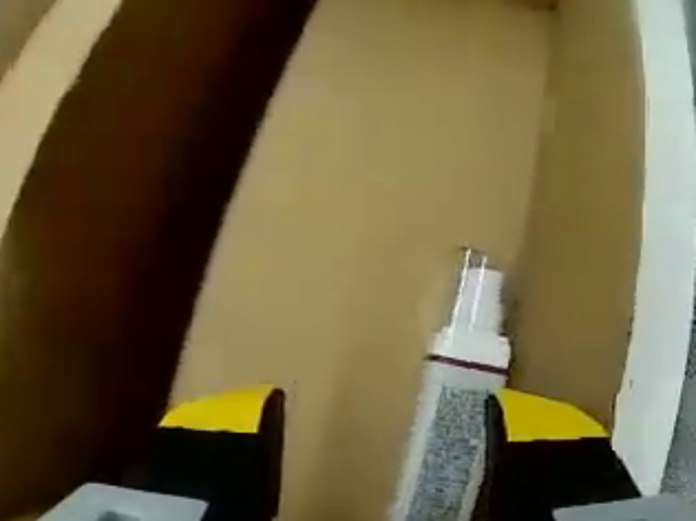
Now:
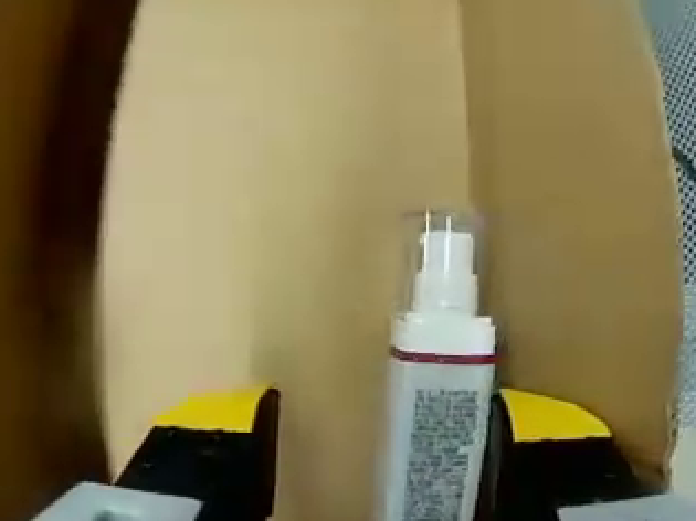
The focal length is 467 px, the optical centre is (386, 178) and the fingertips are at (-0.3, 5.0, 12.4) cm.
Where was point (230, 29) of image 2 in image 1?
[357, 96]
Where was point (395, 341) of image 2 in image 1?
[430, 351]
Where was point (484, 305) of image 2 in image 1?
[505, 328]
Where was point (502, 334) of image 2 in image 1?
[517, 352]
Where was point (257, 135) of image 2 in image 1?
[361, 184]
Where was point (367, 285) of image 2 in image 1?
[420, 306]
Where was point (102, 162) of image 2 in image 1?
[231, 189]
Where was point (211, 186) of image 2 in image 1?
[316, 218]
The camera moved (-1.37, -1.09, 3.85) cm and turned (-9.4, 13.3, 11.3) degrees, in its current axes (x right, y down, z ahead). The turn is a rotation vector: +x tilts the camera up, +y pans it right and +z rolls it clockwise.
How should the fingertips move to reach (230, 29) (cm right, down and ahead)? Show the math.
Same point in image 1: (357, 96)
Lens distortion: too large to triangulate
Estimated depth ~ 15.0 cm
Right of the camera ~ -5.4 cm
Down from the camera ~ -5.2 cm
From the fingertips = (right, down, depth) - fingertips = (-5.4, -5.2, 15.0) - (-0.3, 5.0, 12.4) = (-5.1, -10.2, 2.6) cm
Between the fingers? no
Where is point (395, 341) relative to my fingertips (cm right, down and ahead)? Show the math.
Same point in image 1: (430, 351)
Lens distortion: small
Corrected for the turn = (430, 351) rotated by (9.4, -13.3, -11.3) degrees = (346, 267)
Shift in y = 267 - 341 = -74 px
Pixels from centre = 267 - 178 = 89 px
Depth = (focal length * move down - pixels from centre * move ahead) / shift = (467 * (-1.09) - 89 * 3.85) / (-74) = (-509.03 - 342.65) / (-74) = -851.68 / (-74) = 11.5 cm
Right of the camera ~ 0.2 cm
Down from the camera ~ 4.2 cm
From the fingertips = (right, down, depth) - fingertips = (0.2, 4.2, 11.5) - (-0.3, 5.0, 12.4) = (0.5, -0.8, -0.9) cm
Between the fingers? yes
